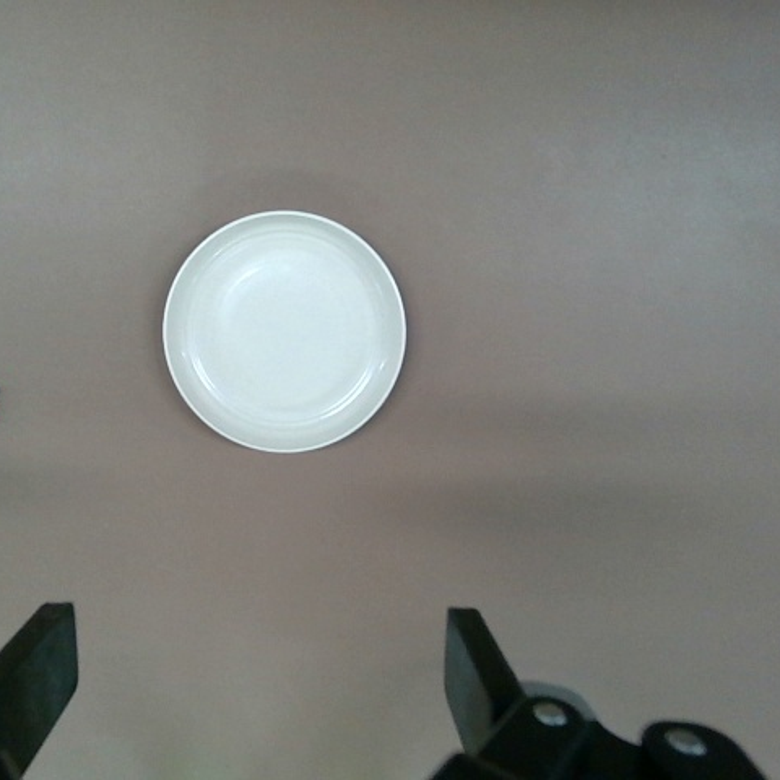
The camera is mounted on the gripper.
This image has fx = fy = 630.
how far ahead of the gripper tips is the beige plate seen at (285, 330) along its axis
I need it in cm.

Approximately 37.9 cm

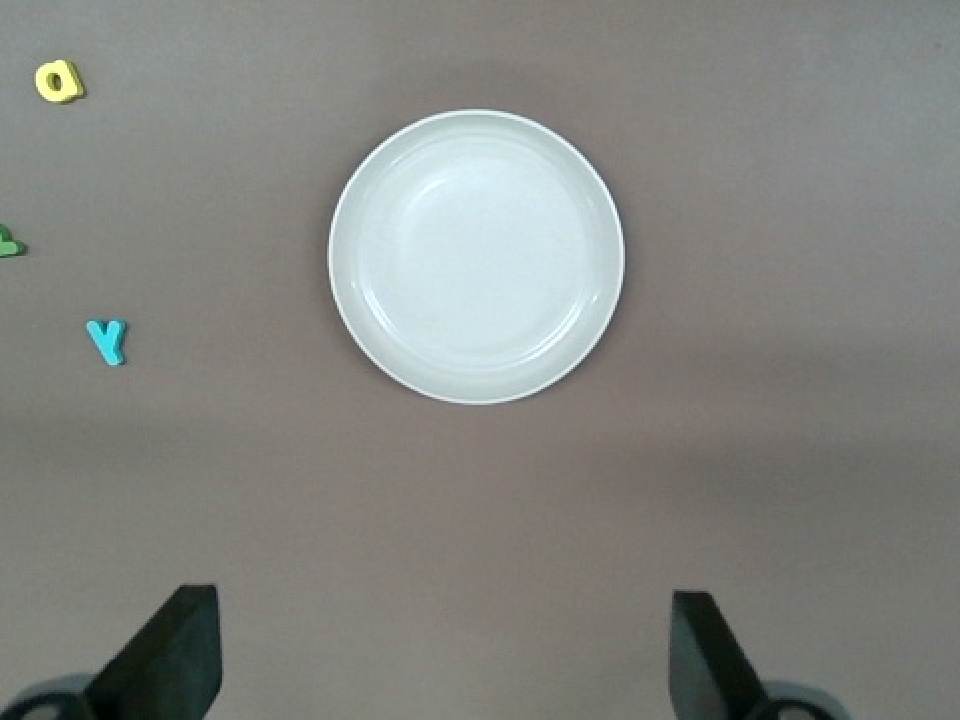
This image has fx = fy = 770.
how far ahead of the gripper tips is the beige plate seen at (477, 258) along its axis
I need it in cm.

Approximately 38.1 cm

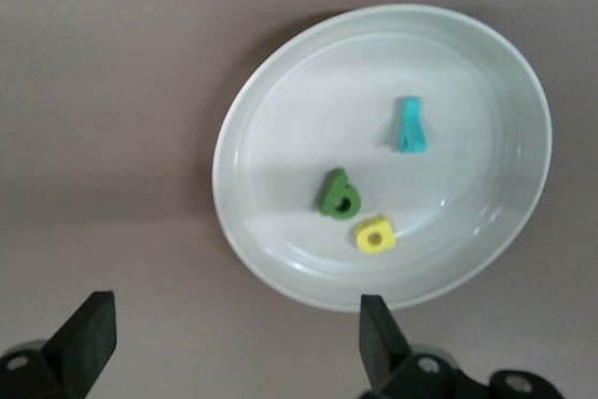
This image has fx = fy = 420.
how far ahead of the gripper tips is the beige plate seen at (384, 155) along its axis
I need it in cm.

Approximately 10.2 cm

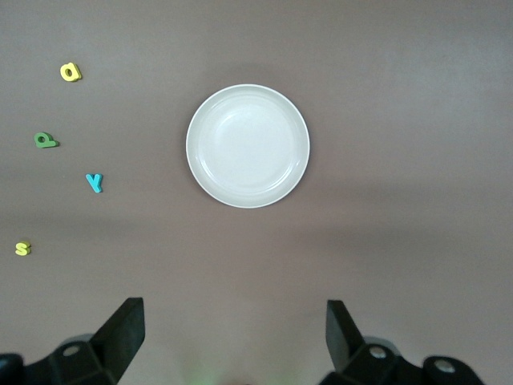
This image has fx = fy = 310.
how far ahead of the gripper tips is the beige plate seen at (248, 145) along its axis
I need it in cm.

Approximately 36.5 cm

